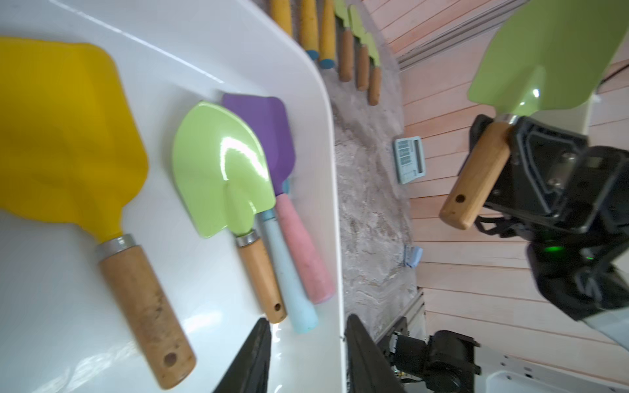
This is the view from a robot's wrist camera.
In this image, the depth of the pale blue handle at (300, 308) is roughly 20 cm.
Compared with the jaws, the green-bladed wooden-handled shovel at (549, 53) is off to the right.
The side offset from the fingertips to the wooden handle at (127, 272) works out to 10 cm to the left.
Only counting the approach direction, the green-bladed wooden-handled shovel at (549, 53) is forward of the fingertip plane by 12 cm.
For the fingertips to be even with the wooden handle at (127, 272), the arm must advance 3 cm.
